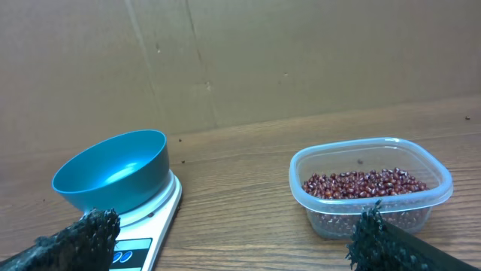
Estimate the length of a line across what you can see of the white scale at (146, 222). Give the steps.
Actual span ≈ 6.7 cm
Opposite edges: (123, 213), (167, 231)
Span in the image = √((167 - 123)² + (231 - 213)²) = 48 px
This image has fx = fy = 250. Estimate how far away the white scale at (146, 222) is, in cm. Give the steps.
Depth = focal length × actual span / span in the image = 250 × 6.7 / 48 = 34.9 cm
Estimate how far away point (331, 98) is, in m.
0.58
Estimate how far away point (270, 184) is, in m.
0.40
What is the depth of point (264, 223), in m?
0.33
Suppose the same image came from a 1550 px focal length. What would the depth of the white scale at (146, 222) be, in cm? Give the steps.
Depth = focal length × actual span / span in the image = 1550 × 6.7 / 48 = 216.4 cm
